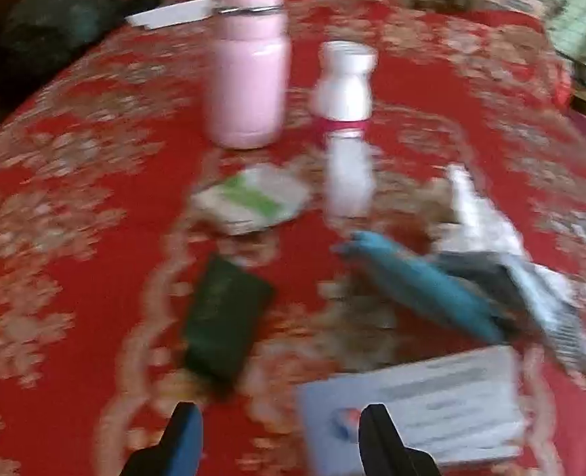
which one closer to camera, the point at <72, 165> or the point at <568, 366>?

The point at <568, 366>

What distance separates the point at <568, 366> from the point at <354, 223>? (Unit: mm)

About 192 mm

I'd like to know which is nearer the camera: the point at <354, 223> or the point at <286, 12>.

The point at <354, 223>

